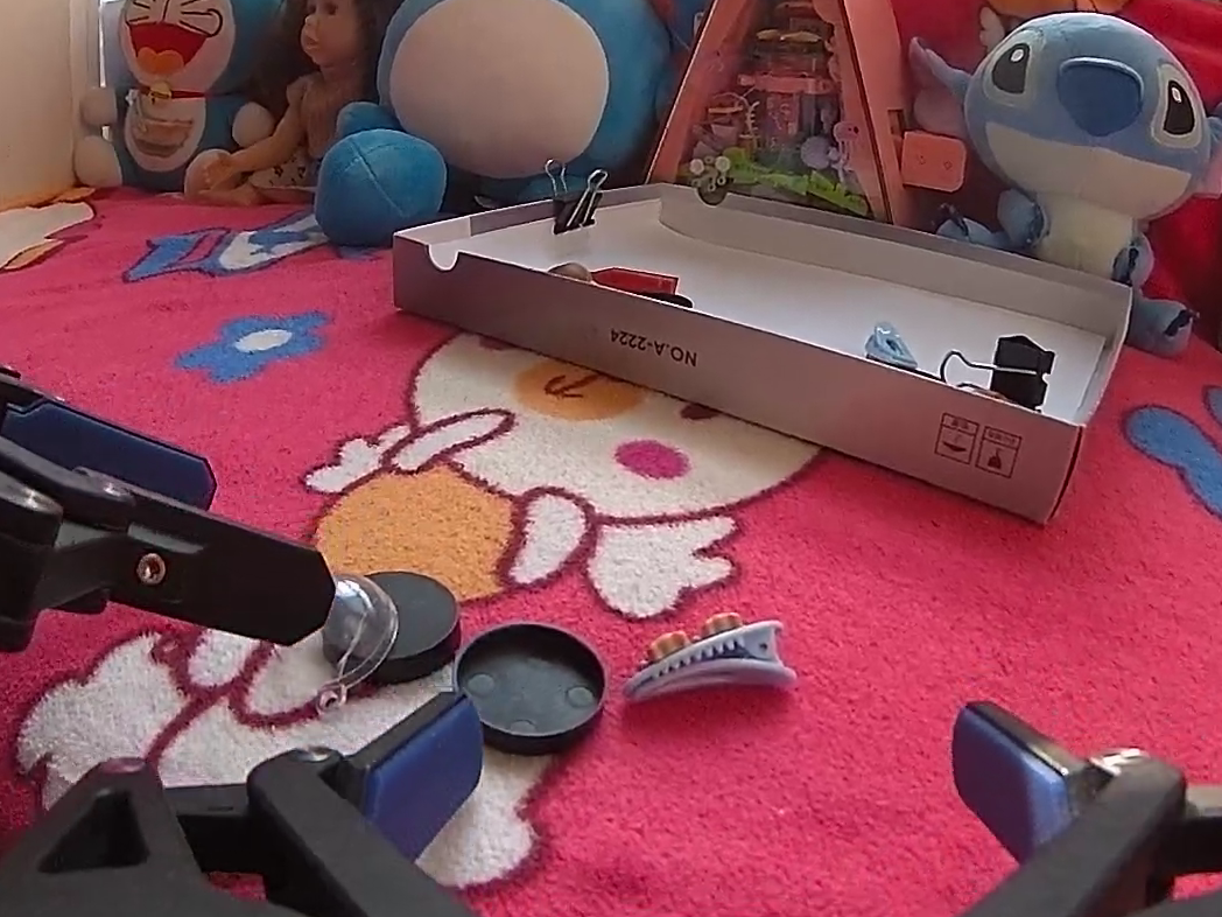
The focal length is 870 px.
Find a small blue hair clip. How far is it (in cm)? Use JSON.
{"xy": [713, 658], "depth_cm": 18.4}
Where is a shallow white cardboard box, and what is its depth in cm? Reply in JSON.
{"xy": [735, 362], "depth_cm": 29.3}
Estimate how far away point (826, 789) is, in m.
0.168
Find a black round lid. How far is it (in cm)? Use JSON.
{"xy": [532, 687], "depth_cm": 17.6}
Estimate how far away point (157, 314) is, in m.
0.355
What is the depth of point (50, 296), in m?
0.380
